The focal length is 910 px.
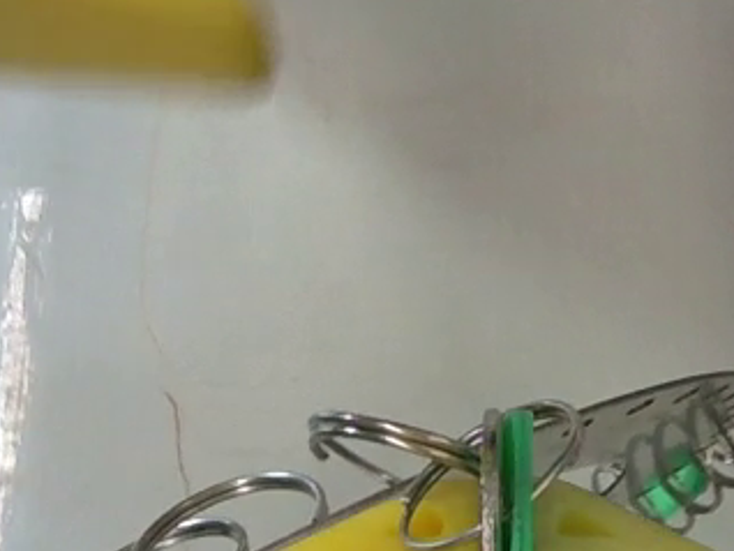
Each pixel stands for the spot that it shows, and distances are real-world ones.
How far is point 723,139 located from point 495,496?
0.271 meters

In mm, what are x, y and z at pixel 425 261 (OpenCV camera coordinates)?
(20, -5, 293)

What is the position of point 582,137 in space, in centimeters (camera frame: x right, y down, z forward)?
(7.6, -4.8, 30.9)

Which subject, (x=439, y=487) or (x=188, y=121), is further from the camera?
(x=188, y=121)

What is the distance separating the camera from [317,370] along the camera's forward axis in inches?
11.11

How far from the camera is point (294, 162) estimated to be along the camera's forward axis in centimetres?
30.2

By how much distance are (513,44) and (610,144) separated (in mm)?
51

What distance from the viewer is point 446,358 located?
11.18 inches

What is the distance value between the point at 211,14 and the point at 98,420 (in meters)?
0.221

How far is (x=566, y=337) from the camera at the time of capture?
28.7cm

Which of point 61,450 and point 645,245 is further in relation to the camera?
point 645,245

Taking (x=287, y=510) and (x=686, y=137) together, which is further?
(x=686, y=137)

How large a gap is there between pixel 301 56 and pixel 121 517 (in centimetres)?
15.6

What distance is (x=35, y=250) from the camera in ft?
0.956

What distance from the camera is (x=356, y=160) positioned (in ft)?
0.995

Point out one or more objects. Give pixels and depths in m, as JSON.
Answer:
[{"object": "green key", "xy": [508, 533], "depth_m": 0.076}]

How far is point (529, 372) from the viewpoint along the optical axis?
0.930 ft

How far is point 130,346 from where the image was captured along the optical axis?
283mm
